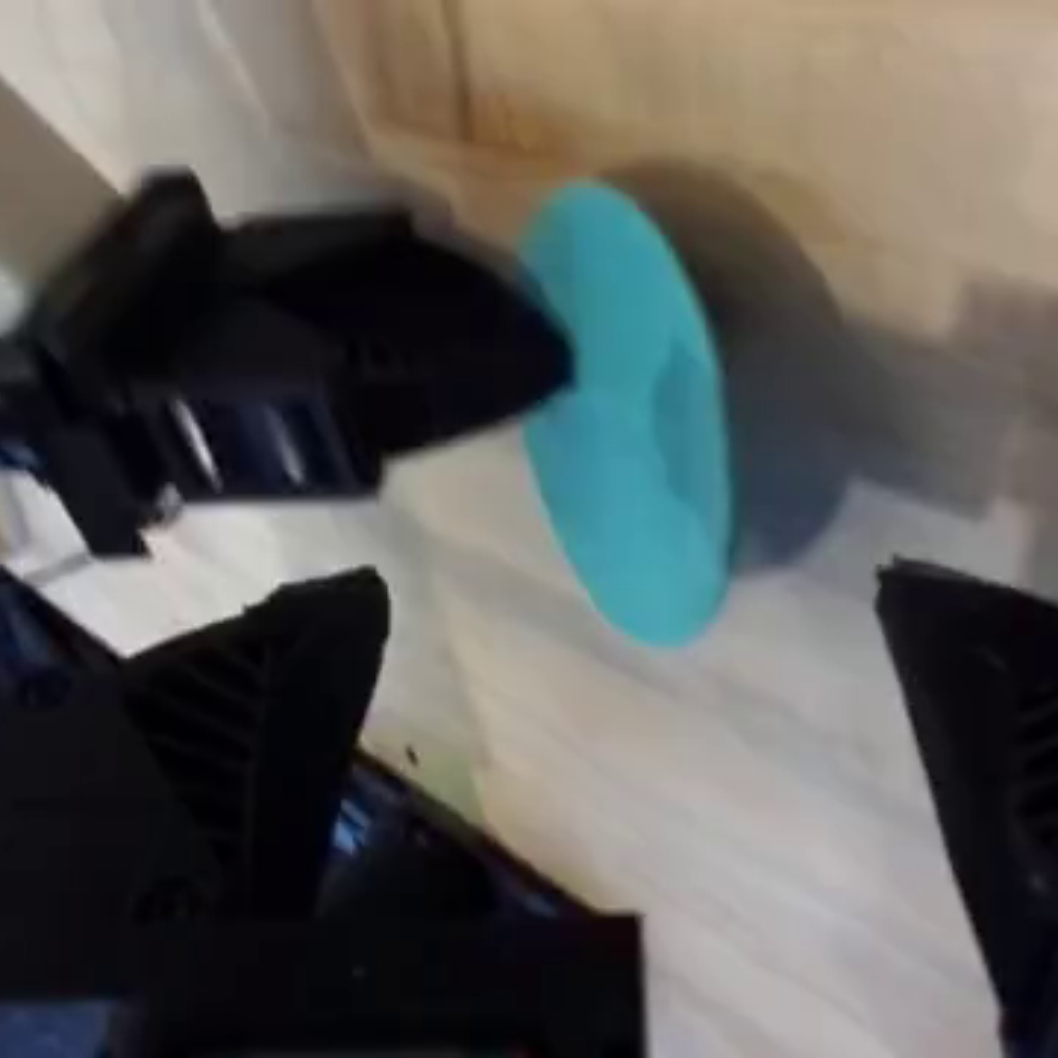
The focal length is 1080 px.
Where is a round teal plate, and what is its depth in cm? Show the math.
Position in the image: (627, 439)
Opposite edges: (604, 187), (645, 641)
Size in pixels = √((645 - 604)² + (641 - 187)²) = 456 px
Physical size ≈ 11.2 cm
Distance = focal length × physical size / size in pixels = 1080 × 11.2 / 456 = 26.5 cm
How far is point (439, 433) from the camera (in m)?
0.275
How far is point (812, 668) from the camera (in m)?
0.300
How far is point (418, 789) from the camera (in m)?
0.487
